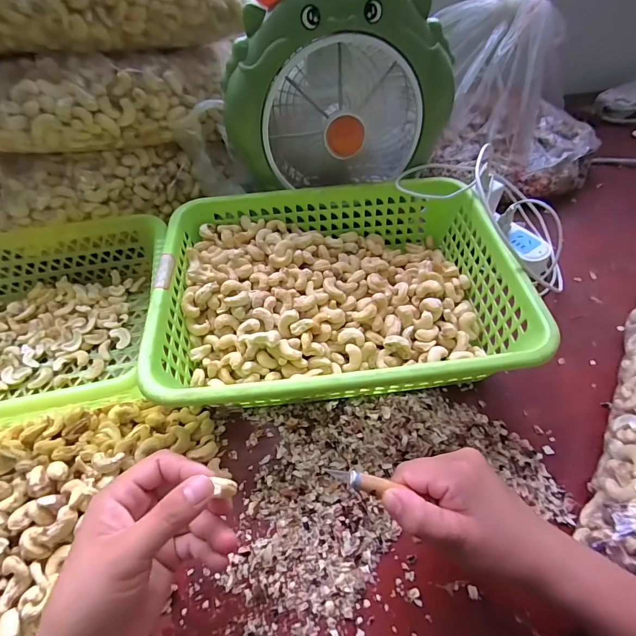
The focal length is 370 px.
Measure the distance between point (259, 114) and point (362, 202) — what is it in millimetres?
154

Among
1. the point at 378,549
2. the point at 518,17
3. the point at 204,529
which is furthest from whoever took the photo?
the point at 518,17

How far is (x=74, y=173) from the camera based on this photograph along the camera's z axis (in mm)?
440

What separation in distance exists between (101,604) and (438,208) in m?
0.482

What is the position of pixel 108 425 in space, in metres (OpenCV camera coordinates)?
(-0.192, 0.099, 0.338)

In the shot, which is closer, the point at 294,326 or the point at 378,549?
the point at 378,549

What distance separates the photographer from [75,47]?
375 millimetres

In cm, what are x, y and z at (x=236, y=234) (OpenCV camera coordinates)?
(-9.6, -9.9, 43.5)

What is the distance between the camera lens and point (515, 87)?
0.509 m

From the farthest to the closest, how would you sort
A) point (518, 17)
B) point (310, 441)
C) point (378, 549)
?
1. point (518, 17)
2. point (310, 441)
3. point (378, 549)

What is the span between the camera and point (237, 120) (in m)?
0.410

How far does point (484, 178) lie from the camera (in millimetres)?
436

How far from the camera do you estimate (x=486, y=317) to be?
38.6 cm

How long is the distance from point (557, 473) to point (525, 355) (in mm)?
126

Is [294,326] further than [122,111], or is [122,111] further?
[122,111]

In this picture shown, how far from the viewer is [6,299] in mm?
456

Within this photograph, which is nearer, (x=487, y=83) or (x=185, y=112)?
(x=185, y=112)

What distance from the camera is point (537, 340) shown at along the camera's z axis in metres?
0.313

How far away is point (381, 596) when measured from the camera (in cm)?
27.7

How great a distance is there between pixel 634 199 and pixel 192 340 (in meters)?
0.671

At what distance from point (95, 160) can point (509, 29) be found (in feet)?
1.866

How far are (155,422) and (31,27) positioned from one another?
395 millimetres

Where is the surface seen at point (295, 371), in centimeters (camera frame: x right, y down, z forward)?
(-2.2, 5.2, 35.8)
